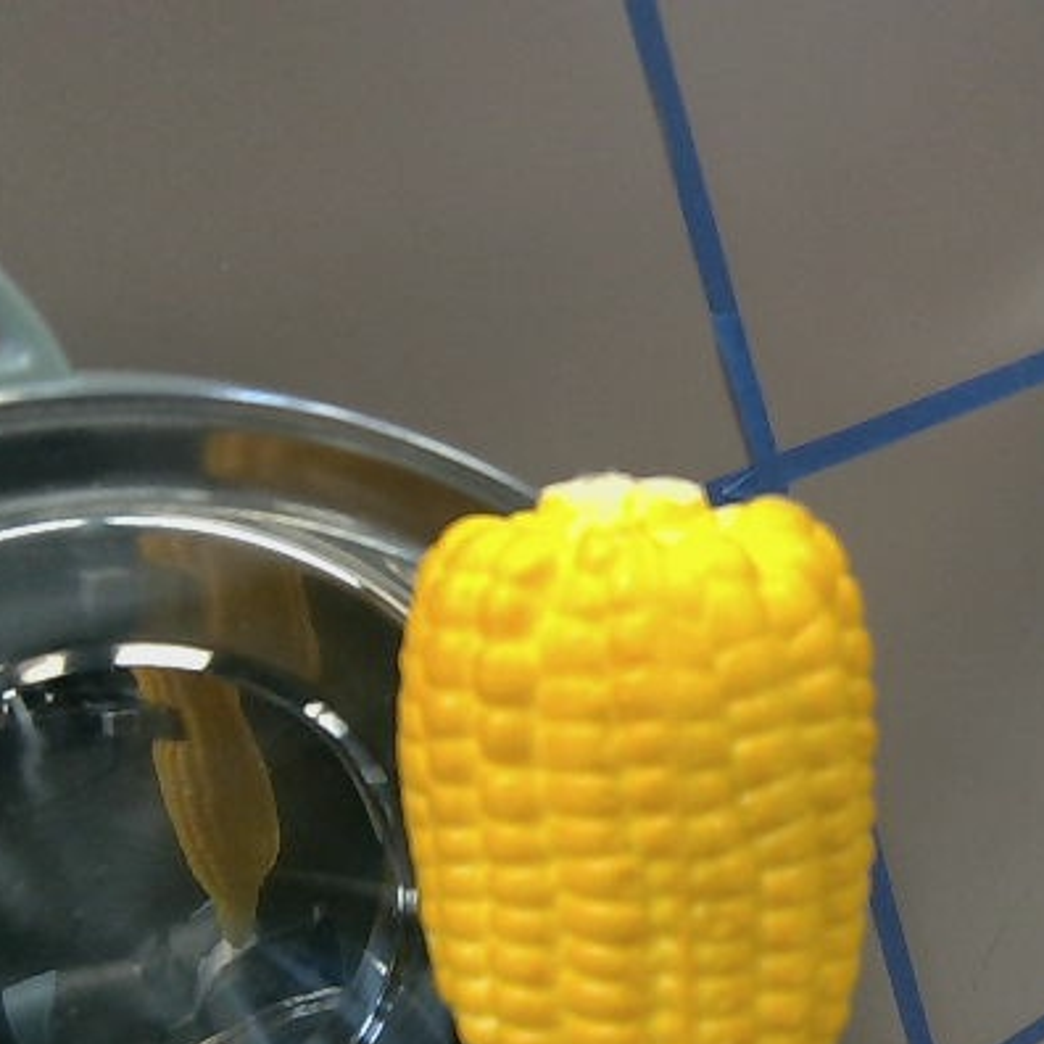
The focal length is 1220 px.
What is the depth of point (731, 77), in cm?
35.3
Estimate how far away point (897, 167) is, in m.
0.380
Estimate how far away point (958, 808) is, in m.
0.428
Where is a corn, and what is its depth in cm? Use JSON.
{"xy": [639, 699], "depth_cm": 11.0}
